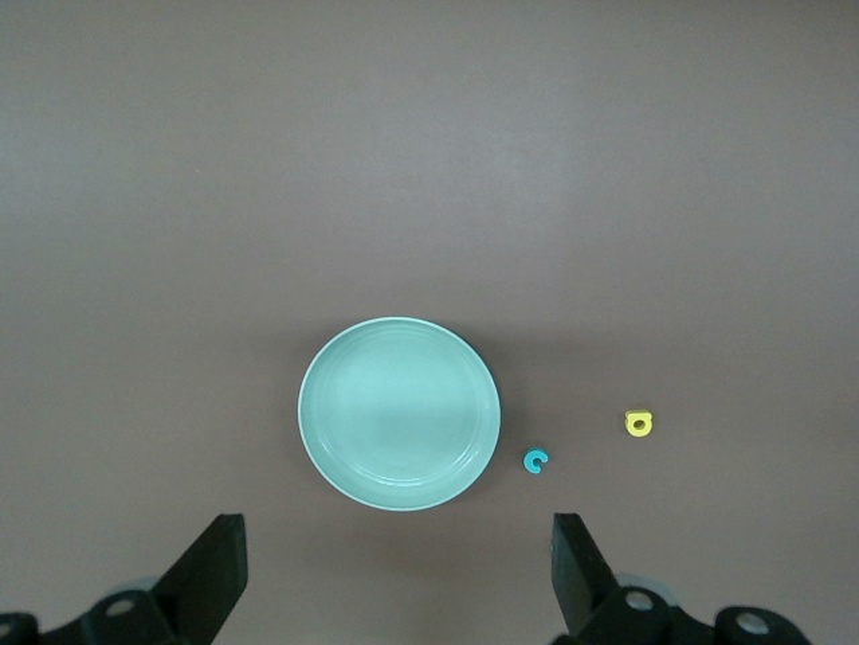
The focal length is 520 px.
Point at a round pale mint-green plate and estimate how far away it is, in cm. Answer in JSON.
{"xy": [397, 399], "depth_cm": 52.7}
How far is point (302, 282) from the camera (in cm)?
51.4
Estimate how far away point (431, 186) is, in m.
0.492
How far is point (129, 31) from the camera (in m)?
0.480
